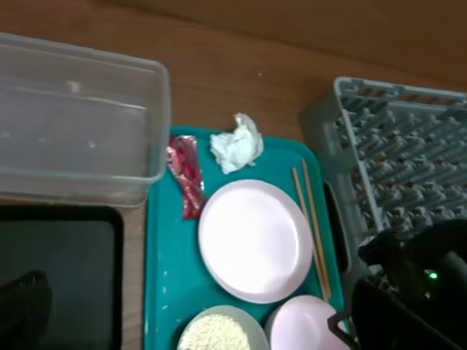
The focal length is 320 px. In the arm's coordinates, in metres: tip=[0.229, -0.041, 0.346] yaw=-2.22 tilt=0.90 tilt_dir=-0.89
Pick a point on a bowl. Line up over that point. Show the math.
Bowl: at (296, 326)
Spot straight below the gripper: (120, 306)
Gap right in the picture: about 0.247 m
Gap up in the picture: about -0.023 m
Picture right, in the arm's axes = (cos(yaw), sin(yaw)) = (cos(-2.22), sin(-2.22)) = (-0.605, -0.797)
Picture up, in the arm's axes = (-sin(yaw), cos(yaw)) = (0.797, -0.605)
Move = gap right * picture right + gap up * picture up = 0.247 * (-0.605, -0.797) + (-0.023) * (0.797, -0.605) = (-0.168, -0.183) m
Target = tip + move = (0.229, -0.041) + (-0.168, -0.183) = (0.061, -0.224) m
Distance to move = sqrt((-0.168)^2 + (-0.183)^2) = 0.248 m
Already lined up (within 0.02 m)? 0.248 >= 0.02, so no
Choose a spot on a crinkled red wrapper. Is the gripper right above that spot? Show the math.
Crinkled red wrapper: at (184, 165)
Spot straight below the gripper: (120, 306)
Gap right in the picture: about 0.074 m
Gap up in the picture: about 0.203 m
Picture right, in the arm's axes = (cos(yaw), sin(yaw)) = (cos(-2.22), sin(-2.22)) = (-0.605, -0.797)
Picture up, in the arm's axes = (-sin(yaw), cos(yaw)) = (0.797, -0.605)
Move = gap right * picture right + gap up * picture up = 0.074 * (-0.605, -0.797) + 0.203 * (0.797, -0.605) = (0.117, -0.182) m
Target = tip + move = (0.229, -0.041) + (0.117, -0.182) = (0.346, -0.223) m
Distance to move = sqrt(0.117^2 + (-0.182)^2) = 0.216 m
Lined up (within 0.02 m)? 0.216 >= 0.02, so no
